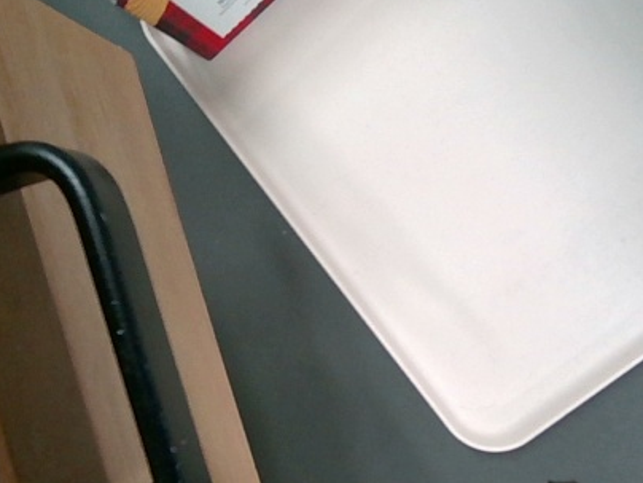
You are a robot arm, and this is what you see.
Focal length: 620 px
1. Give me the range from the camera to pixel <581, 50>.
35.6 centimetres
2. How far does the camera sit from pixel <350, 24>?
39.3 centimetres
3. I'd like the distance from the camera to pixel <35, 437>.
14.9 centimetres
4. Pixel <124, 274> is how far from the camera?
13.7 centimetres
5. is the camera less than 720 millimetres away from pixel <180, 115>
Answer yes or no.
yes
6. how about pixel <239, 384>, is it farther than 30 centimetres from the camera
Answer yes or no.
yes
